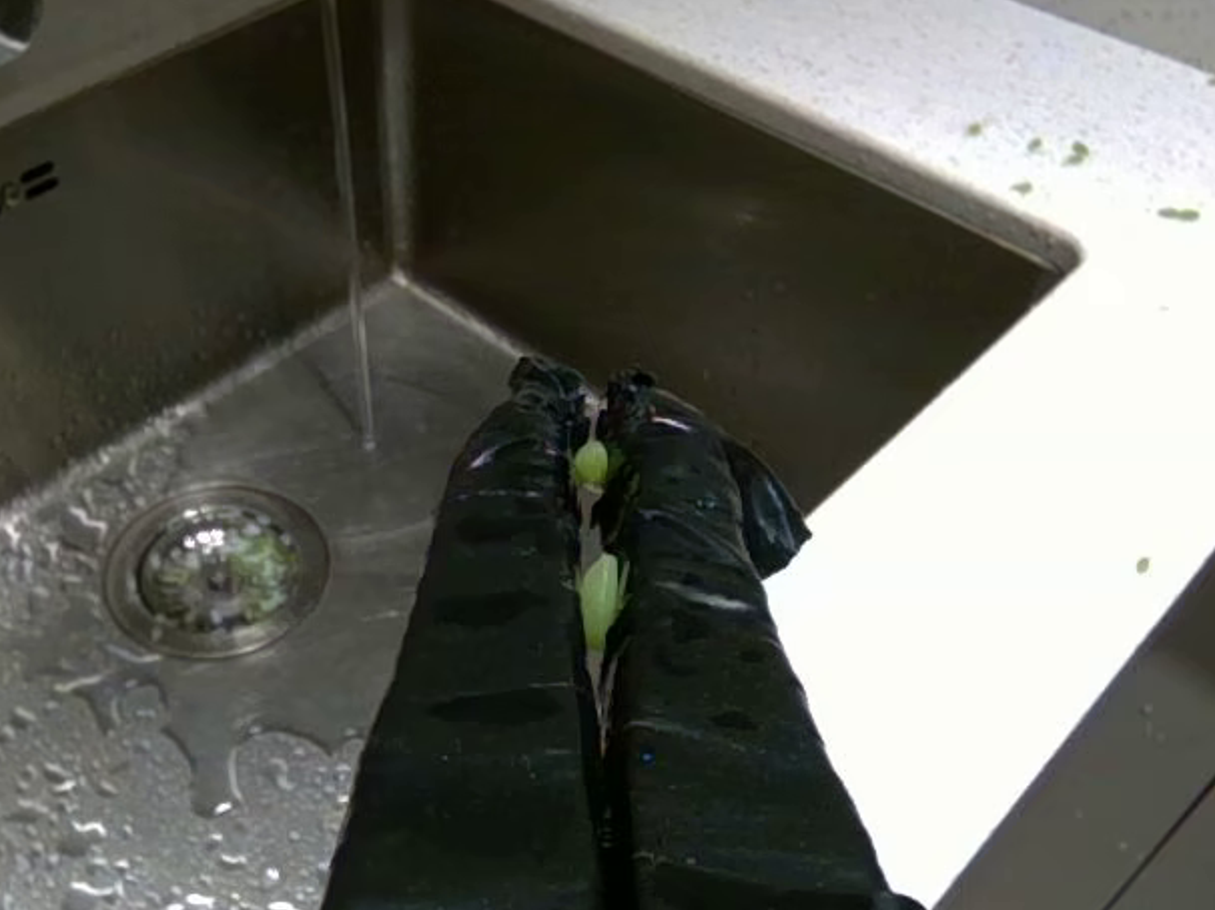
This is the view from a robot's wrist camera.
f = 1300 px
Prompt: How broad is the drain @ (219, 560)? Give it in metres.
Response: Looks like 0.11 m.

